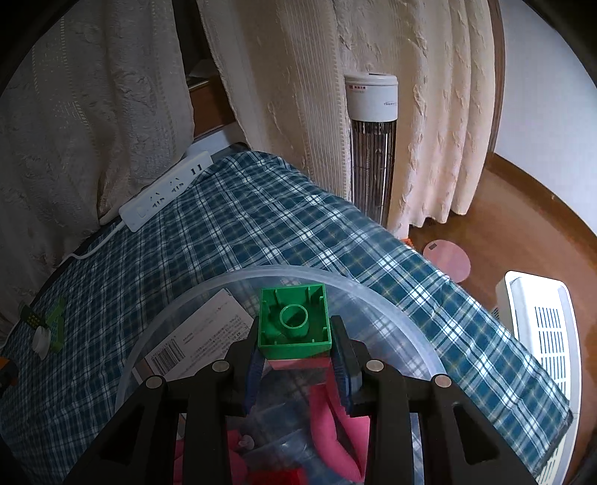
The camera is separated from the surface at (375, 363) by 7.6 cm.
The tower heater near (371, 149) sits 45.4 cm from the camera.
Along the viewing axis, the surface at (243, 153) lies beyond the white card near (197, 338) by 21.1 cm.
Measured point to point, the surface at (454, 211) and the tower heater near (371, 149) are 101.4 cm apart.
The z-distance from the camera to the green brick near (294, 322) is 10.3 cm.
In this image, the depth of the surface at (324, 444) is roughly 9.9 cm.
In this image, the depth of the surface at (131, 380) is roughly 12.1 cm.
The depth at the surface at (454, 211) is 112.3 cm.
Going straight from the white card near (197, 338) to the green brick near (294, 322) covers 7.9 cm.
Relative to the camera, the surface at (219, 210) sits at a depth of 28.2 cm.
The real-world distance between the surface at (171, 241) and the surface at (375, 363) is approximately 27.5 cm.
